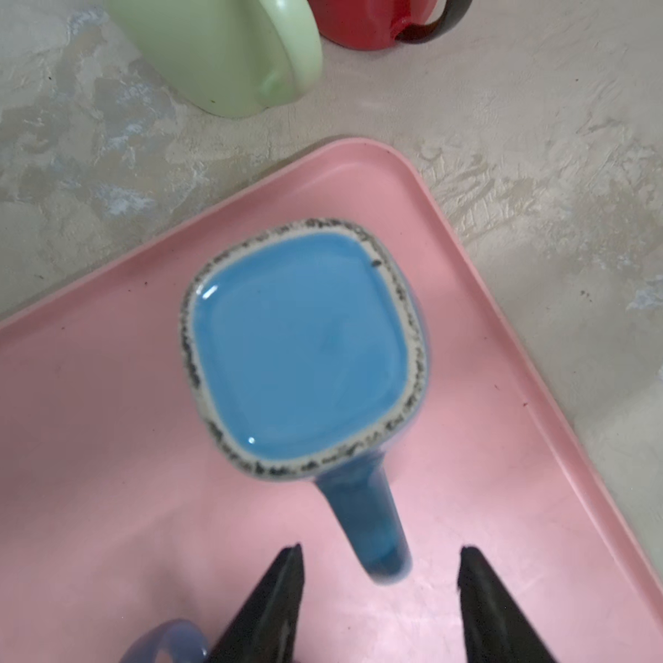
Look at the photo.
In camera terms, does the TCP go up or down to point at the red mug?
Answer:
up
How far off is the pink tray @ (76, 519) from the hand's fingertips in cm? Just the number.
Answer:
15.7
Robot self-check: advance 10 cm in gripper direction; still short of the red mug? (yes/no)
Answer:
yes
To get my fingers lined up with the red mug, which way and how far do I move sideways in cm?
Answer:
0.7 to the left
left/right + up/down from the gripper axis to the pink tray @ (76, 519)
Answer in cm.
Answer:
13.5 to the left and 6.2 down
